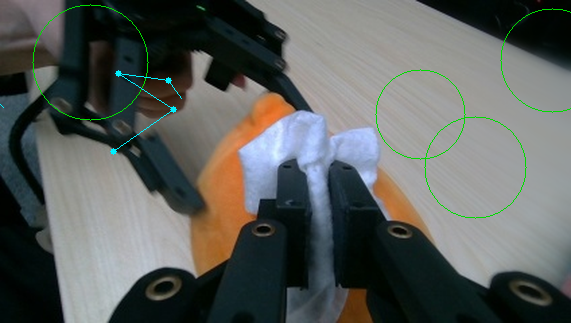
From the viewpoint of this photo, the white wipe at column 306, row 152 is 9.9 centimetres away.
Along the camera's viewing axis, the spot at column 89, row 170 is 25.1 centimetres out.
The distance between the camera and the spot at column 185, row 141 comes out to 27.7 centimetres.
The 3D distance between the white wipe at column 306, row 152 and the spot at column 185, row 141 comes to 20.6 centimetres.
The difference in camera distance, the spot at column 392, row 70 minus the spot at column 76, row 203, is 14.4 centimetres.
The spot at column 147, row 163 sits 12.8 centimetres from the camera.
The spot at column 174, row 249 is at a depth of 20.8 centimetres.
